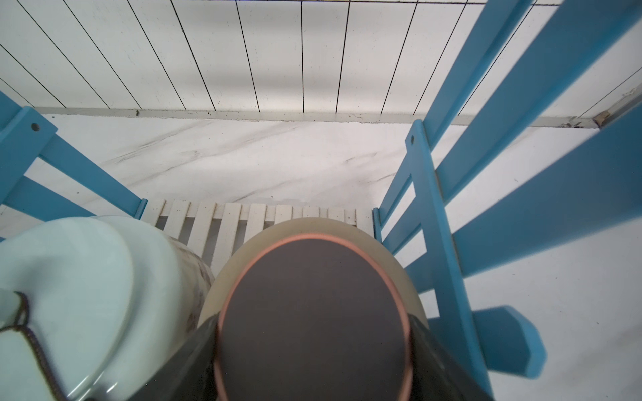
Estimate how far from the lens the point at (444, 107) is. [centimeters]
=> 13.0
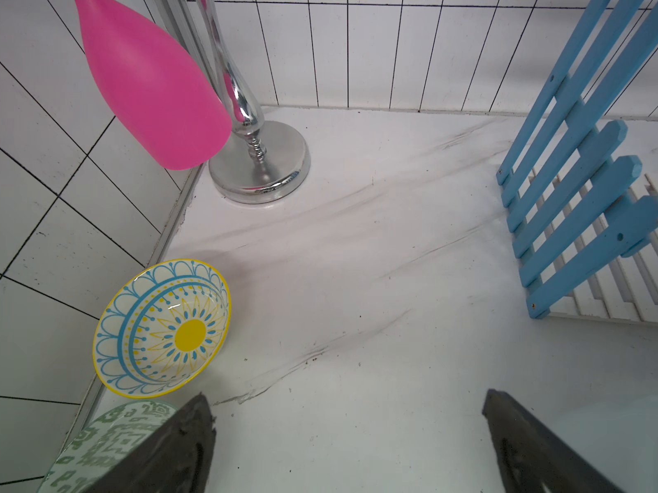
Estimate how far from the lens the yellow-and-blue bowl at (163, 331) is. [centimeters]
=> 30.7
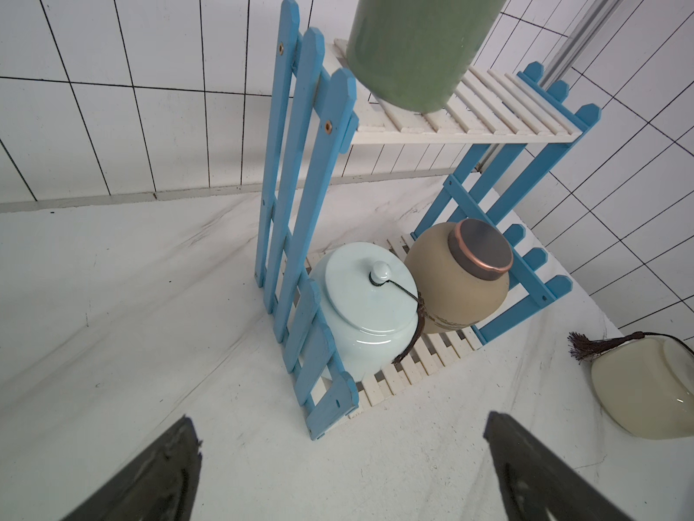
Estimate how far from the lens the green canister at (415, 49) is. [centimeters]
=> 16.3
